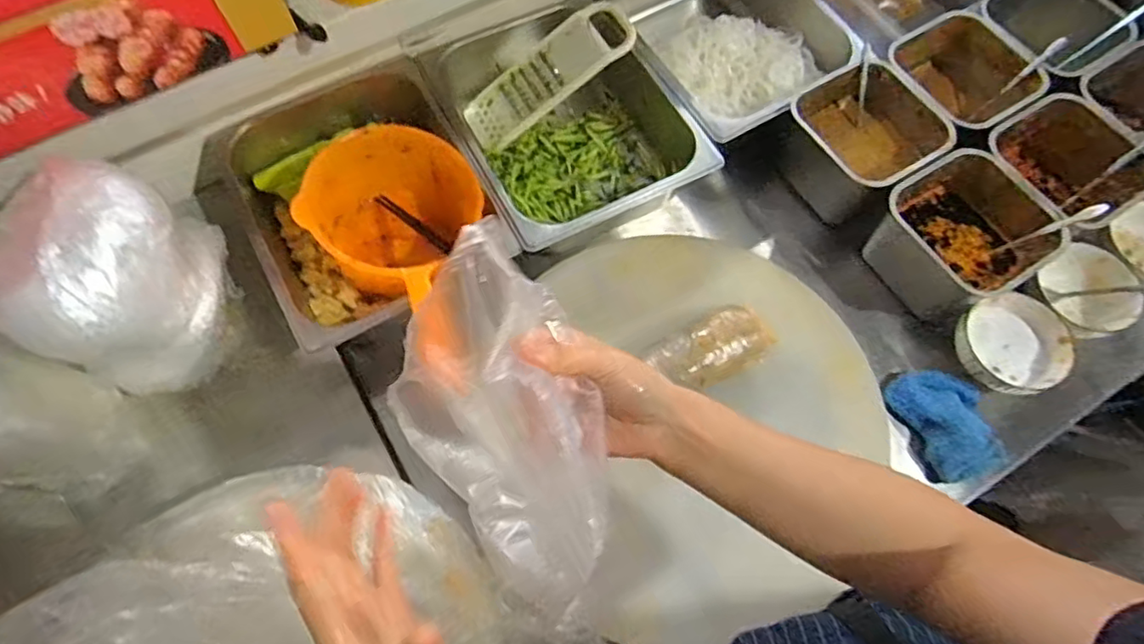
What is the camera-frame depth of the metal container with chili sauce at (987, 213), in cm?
71.9
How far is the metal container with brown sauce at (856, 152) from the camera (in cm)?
77.1
